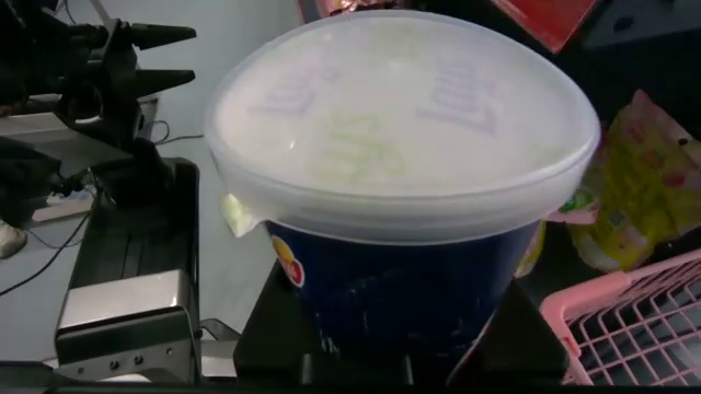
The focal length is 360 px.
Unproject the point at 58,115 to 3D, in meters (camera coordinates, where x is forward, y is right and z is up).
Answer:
(0.381, -0.310, 0.086)

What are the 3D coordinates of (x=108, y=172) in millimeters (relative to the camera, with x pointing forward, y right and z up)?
(462, -310, 30)

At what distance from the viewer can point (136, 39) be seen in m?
0.421

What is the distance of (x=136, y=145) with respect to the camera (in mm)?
452

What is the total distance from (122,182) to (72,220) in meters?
1.060

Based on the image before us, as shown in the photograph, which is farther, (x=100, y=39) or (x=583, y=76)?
(x=583, y=76)

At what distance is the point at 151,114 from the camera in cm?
158.8

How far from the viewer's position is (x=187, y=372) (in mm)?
396

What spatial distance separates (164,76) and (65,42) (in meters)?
0.095

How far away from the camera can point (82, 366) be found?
1.268ft

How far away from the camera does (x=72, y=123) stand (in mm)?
388

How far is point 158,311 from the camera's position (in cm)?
40.3

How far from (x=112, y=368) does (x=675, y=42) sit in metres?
0.712

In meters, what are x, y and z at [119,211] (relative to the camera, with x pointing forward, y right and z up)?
(0.496, -0.317, -0.022)

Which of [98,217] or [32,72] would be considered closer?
[32,72]

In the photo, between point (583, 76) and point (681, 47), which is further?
point (583, 76)

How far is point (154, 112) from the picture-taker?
158.2 centimetres

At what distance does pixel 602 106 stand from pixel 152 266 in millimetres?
639

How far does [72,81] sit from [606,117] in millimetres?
655

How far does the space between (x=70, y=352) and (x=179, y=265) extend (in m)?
0.136

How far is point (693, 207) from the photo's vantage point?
14.82 inches
